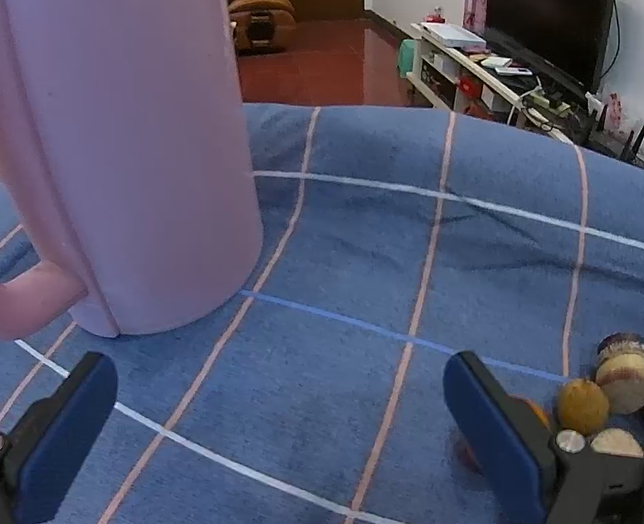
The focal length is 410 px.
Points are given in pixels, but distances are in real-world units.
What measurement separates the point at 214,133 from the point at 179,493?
157 mm

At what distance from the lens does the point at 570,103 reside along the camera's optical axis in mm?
1178

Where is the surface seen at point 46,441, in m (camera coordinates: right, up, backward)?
(-0.055, -0.038, -0.064)

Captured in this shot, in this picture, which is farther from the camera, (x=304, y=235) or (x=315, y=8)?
(x=315, y=8)

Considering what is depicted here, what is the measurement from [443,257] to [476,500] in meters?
0.134

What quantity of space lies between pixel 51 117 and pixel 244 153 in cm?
10.9

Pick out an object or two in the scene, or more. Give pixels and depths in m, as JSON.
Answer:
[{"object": "tall pink kettle", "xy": [116, 104], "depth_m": 0.125}]

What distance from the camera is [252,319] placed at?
0.212 metres

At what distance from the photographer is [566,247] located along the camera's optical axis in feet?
0.679

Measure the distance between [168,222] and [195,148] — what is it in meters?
0.035

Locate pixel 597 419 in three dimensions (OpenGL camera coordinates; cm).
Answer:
(13.2, -7.5, -15.1)

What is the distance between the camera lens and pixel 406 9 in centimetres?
284.2

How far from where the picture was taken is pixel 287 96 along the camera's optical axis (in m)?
2.289

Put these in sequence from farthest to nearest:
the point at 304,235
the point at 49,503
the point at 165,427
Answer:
the point at 304,235
the point at 165,427
the point at 49,503

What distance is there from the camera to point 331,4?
3.545 metres

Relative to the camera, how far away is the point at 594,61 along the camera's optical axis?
1066 mm

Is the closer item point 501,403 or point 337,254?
point 501,403

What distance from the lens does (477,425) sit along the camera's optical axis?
9.3cm
